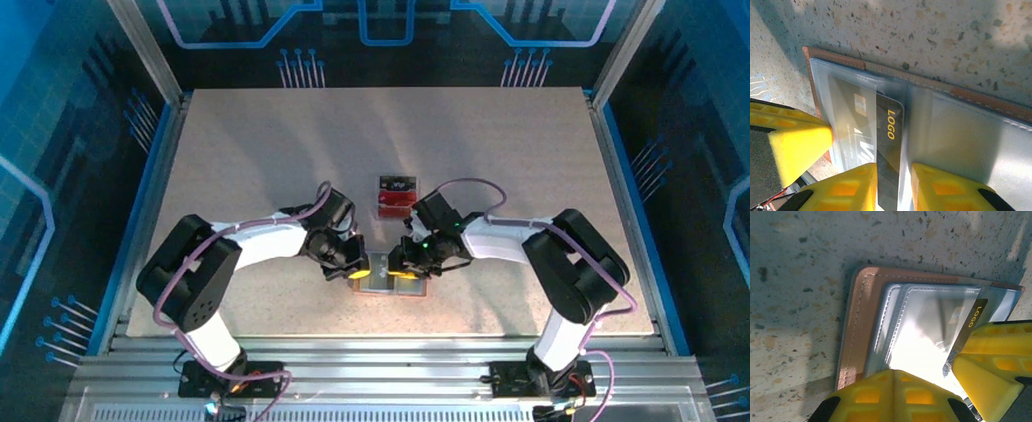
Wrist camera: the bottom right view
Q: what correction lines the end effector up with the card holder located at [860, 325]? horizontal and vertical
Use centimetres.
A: Left: 1.3 cm / up: 3.8 cm.
